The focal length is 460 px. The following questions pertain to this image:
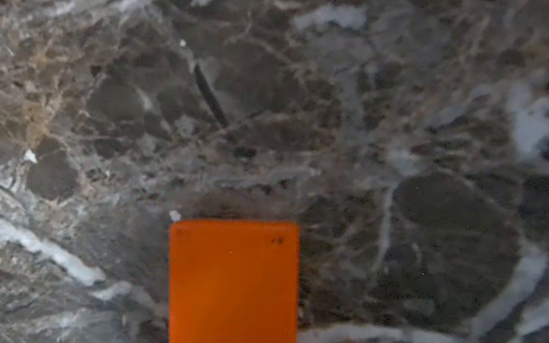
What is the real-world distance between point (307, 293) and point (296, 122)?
39 millimetres

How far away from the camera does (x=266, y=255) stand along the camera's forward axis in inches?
4.08

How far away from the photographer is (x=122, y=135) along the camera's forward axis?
12.0 centimetres

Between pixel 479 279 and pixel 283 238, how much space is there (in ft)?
0.147

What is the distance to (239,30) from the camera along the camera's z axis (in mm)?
119

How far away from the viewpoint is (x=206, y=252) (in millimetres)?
104

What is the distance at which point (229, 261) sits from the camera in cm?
10.4

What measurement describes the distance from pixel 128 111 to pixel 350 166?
0.058 meters

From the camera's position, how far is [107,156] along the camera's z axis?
0.393 feet

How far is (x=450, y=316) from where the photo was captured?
0.382 feet

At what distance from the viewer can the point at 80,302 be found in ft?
0.390

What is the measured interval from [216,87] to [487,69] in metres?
0.058

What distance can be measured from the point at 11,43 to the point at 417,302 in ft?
0.408

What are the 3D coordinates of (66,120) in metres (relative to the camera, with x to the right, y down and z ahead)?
(-0.058, -0.014, 0.120)

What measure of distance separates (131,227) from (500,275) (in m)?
0.086

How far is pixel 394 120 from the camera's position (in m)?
0.118

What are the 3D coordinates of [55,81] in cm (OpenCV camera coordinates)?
(-6.1, -2.4, 12.1)

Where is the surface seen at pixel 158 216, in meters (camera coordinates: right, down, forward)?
(-0.031, 0.011, 0.119)
